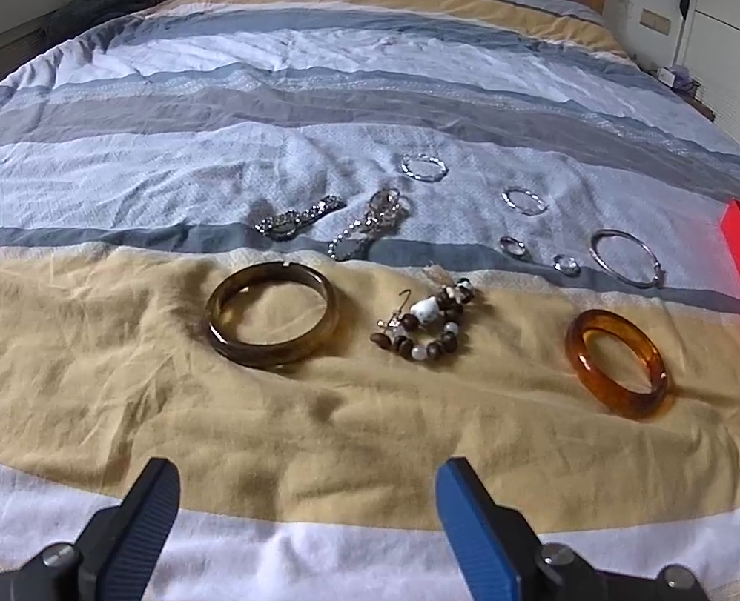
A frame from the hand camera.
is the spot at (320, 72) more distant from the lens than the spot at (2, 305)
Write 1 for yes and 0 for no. 1
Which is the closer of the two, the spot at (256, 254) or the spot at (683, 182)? spot at (256, 254)
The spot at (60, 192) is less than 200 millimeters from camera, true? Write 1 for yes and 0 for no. 0
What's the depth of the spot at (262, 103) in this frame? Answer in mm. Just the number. 488
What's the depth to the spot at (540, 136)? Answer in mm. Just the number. 486
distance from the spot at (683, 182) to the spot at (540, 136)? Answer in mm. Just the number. 203
